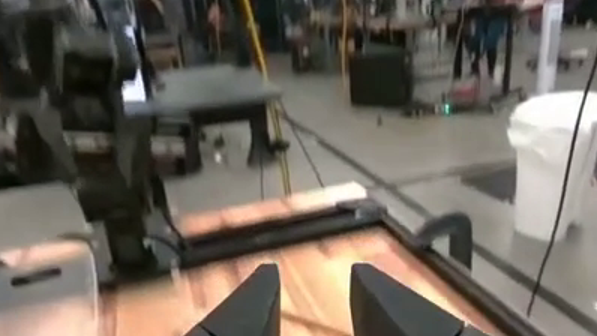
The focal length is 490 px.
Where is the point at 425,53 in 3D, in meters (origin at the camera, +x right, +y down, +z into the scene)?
(1.326, -1.198, 5.254)

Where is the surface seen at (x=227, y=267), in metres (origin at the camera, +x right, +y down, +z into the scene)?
(-0.100, 0.139, 0.668)

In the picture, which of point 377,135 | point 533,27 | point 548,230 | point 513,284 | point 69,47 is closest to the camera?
point 69,47

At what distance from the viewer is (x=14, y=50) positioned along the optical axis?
1.305 feet

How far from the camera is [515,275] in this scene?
207.4cm

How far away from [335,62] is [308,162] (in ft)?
7.63

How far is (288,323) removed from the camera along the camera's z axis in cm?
54.4

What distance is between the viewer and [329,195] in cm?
85.5

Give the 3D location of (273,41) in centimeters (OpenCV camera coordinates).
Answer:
(-28.3, -140.6, 551.7)

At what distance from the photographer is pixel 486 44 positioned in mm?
4701

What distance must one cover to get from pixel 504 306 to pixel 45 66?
1.657 ft

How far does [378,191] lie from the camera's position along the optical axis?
303.2 centimetres

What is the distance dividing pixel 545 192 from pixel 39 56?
232.6 cm

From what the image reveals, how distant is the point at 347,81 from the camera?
219.93 inches

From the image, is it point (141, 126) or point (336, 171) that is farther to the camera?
point (336, 171)

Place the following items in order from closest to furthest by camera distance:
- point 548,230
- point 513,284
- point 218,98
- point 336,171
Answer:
1. point 218,98
2. point 513,284
3. point 548,230
4. point 336,171

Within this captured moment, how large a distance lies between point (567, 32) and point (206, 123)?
552.0 cm

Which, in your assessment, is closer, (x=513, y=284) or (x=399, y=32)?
(x=513, y=284)

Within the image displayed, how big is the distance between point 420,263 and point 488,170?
2.81 m

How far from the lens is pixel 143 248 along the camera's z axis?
0.65m

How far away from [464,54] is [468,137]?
140.6cm

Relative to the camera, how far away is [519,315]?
50.1 centimetres

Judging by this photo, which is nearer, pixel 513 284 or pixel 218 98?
pixel 218 98
